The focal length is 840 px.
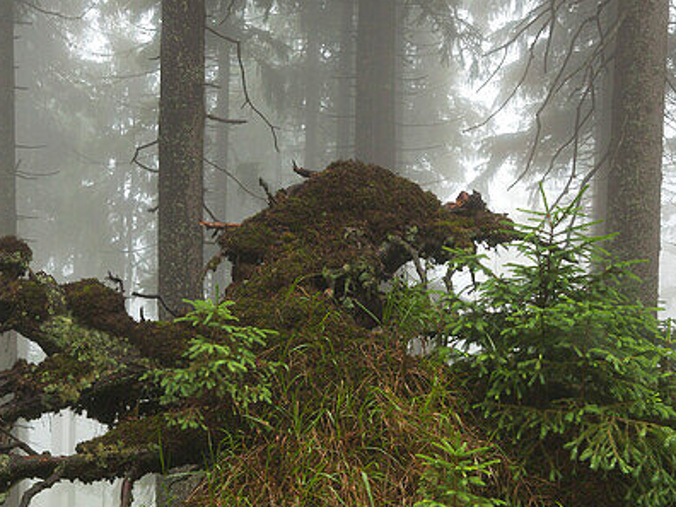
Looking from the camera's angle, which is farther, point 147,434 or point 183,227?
point 183,227

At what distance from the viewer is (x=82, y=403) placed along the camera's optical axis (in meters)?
4.54

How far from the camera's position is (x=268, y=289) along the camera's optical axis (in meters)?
5.10

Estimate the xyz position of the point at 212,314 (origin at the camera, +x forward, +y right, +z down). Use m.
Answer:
(4.65, -0.72, 0.35)

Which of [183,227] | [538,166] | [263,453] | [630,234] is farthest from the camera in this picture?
[538,166]

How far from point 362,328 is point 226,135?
558 inches

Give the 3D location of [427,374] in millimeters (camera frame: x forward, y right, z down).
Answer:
(4689, 440, 667)

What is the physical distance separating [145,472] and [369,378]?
131cm

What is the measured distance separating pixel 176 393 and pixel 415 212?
2.14 meters

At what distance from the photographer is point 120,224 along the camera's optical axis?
21.0m

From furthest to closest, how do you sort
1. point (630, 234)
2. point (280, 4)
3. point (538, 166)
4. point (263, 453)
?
point (538, 166) > point (280, 4) > point (630, 234) > point (263, 453)

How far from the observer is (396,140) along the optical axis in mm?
15768

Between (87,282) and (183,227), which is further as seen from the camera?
(183,227)

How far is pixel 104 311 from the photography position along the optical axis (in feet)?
15.4

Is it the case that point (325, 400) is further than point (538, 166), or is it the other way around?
point (538, 166)

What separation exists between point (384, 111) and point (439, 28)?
12.8 ft

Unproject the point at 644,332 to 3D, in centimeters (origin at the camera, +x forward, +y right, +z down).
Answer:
(482, 152, 44)

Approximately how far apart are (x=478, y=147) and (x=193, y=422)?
2214cm

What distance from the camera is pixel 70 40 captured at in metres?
23.1

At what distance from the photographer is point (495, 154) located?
2189cm

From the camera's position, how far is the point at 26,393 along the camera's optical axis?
4.28 metres

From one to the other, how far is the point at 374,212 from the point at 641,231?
16.4 feet

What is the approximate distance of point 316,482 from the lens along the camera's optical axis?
4.06 m
